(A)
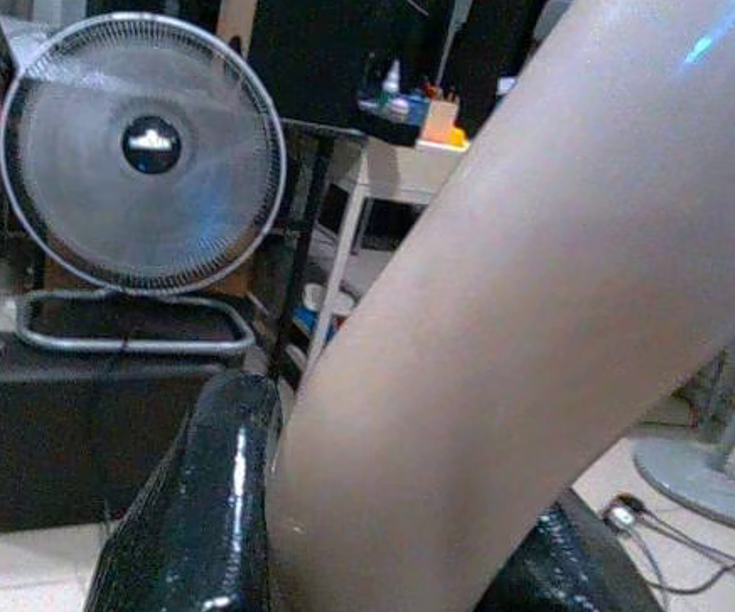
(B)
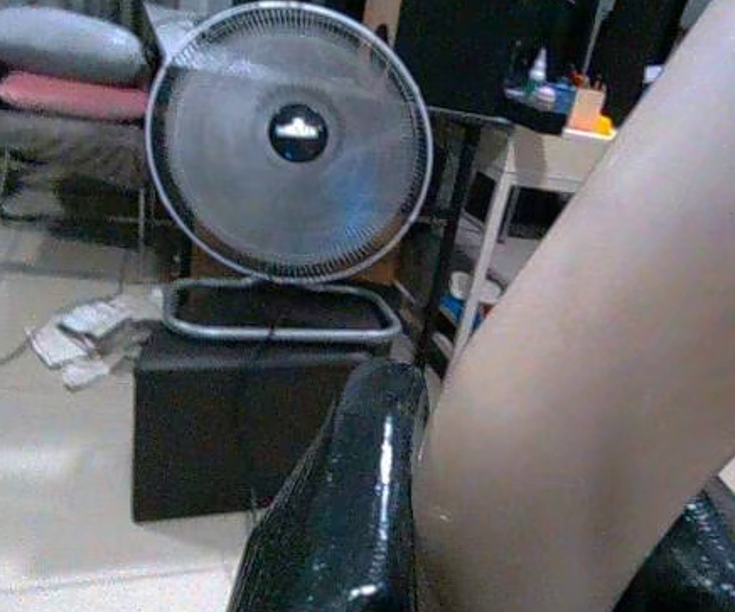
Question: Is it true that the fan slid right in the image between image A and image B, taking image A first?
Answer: yes

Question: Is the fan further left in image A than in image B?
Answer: yes

